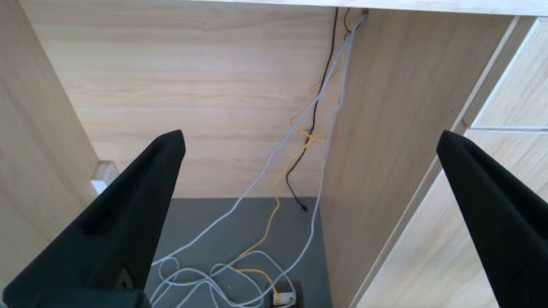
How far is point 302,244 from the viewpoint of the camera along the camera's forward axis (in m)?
1.18

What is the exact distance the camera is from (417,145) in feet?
1.57

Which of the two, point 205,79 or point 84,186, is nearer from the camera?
point 205,79

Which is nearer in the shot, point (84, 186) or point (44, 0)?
point (44, 0)

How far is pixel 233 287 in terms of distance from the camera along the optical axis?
1094mm

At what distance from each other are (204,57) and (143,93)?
21.6 cm

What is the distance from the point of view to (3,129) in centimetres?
74.1

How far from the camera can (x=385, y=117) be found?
0.62 metres

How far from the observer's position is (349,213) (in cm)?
84.8

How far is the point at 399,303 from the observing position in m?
0.77

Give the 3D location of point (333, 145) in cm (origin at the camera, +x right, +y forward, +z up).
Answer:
(18.8, 104.0, 2.5)

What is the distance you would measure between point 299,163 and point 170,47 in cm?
55.2

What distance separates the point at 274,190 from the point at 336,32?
65.6 cm

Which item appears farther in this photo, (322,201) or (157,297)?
(322,201)

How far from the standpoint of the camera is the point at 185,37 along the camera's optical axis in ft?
2.79

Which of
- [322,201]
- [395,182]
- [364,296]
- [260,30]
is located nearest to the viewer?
[395,182]

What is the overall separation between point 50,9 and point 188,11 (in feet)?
1.02

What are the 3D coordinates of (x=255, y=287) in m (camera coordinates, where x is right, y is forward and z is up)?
(-0.055, 1.091, -0.429)

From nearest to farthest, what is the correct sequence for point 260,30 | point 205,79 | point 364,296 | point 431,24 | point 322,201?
point 431,24 < point 364,296 < point 260,30 < point 205,79 < point 322,201

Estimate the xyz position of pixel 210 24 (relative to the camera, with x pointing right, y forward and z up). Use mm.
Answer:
(-151, 827, 311)

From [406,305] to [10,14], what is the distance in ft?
3.62

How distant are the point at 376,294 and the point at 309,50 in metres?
0.61

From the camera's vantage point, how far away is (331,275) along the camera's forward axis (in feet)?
3.48
